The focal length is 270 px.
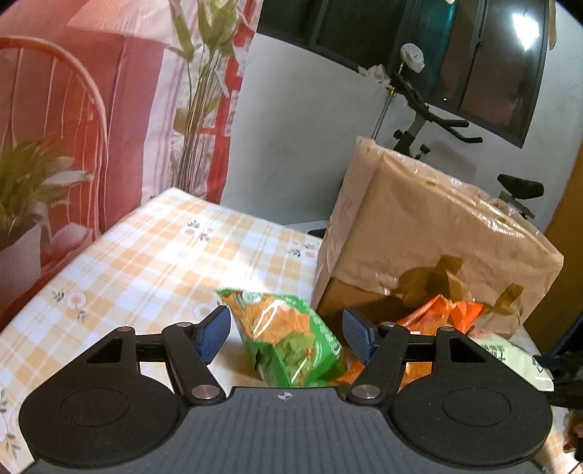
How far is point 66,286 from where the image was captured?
0.857 ft

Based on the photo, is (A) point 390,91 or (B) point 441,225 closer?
(B) point 441,225

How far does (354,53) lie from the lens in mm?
1316

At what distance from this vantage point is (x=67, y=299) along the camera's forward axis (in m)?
0.246

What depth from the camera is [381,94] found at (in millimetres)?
1477

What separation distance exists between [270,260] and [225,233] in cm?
9.7

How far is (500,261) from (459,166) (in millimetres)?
1360

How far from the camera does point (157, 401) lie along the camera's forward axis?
5.2 centimetres

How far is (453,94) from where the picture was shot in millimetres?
1286

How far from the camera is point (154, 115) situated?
43.3cm

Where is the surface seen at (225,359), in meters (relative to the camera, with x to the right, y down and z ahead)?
(-0.064, 0.118, 0.264)

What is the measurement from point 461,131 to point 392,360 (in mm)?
1620

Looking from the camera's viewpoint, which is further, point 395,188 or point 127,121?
point 127,121

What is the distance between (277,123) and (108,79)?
39.51 inches

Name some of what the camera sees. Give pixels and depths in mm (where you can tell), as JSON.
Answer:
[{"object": "orange snack bag", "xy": [444, 313], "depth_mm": 192}, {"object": "brown cardboard box", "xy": [430, 226], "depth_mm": 228}, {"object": "checked tablecloth", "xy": [145, 263], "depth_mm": 346}, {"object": "potted plant", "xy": [22, 204]}]

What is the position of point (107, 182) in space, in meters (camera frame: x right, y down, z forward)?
(-0.308, -0.112, 0.386)

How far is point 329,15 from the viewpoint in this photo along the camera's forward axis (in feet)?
3.587

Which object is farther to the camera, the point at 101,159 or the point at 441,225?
the point at 101,159
